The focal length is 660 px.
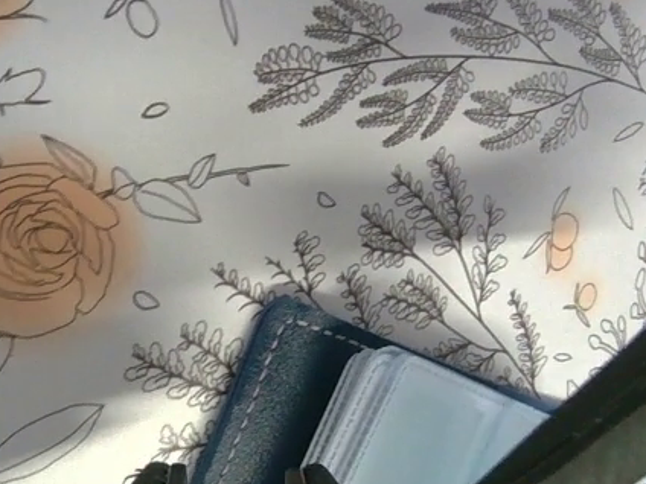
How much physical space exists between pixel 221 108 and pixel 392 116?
0.116ft

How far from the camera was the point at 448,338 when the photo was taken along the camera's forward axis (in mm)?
146

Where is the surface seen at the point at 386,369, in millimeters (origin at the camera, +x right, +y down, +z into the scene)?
(11, 23, 119)

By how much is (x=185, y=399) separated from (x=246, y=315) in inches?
0.70

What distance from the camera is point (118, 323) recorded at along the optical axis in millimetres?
101

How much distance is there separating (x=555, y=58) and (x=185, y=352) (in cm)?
10.0

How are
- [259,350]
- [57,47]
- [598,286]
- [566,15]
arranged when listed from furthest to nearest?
[598,286] > [566,15] > [259,350] > [57,47]

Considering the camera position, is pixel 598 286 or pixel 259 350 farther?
pixel 598 286

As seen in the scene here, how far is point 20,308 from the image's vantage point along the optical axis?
3.62 inches

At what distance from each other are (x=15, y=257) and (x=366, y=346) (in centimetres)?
6.7

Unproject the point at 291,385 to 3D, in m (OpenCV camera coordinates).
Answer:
(-0.006, 0.026, 0.119)

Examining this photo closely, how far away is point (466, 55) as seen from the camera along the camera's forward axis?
0.14 meters

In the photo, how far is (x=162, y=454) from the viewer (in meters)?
0.11

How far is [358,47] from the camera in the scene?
11.9cm

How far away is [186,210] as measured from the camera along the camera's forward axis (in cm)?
10.5

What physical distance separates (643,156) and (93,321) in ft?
0.46

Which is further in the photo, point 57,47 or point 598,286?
point 598,286

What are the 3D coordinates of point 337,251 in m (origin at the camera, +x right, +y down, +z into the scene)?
(0.002, 0.002, 0.124)

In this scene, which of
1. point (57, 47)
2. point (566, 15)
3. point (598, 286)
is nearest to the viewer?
point (57, 47)

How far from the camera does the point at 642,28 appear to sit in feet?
0.54

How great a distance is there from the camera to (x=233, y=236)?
0.364 ft

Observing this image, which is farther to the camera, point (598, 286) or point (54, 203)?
point (598, 286)

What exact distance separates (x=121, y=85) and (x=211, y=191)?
0.02 meters
